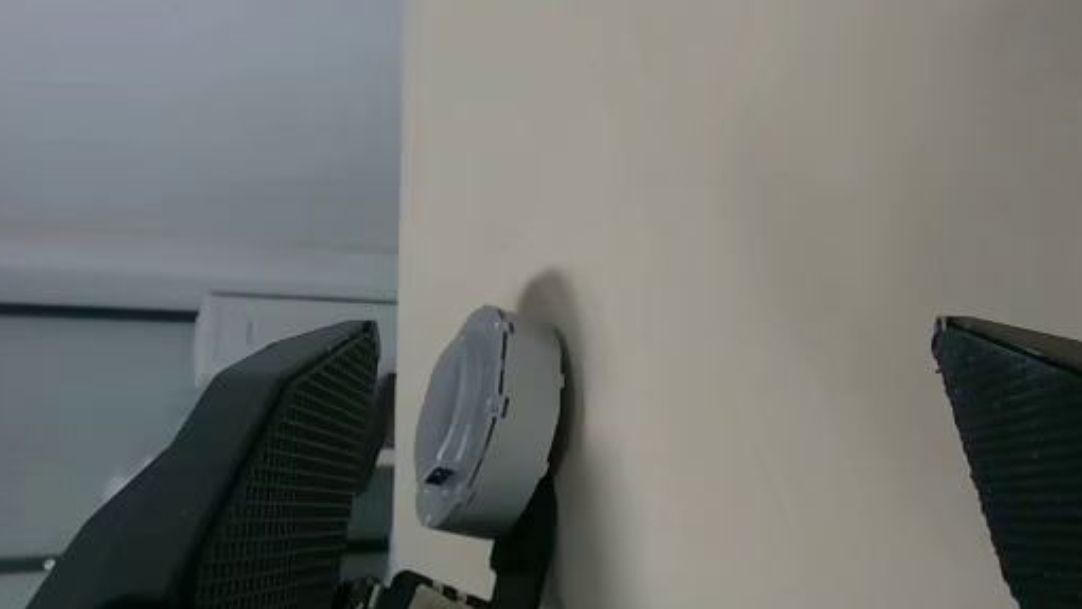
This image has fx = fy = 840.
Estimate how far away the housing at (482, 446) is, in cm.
32.9
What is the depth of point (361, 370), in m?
0.093
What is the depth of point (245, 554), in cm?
6.3
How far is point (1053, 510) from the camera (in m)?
0.077
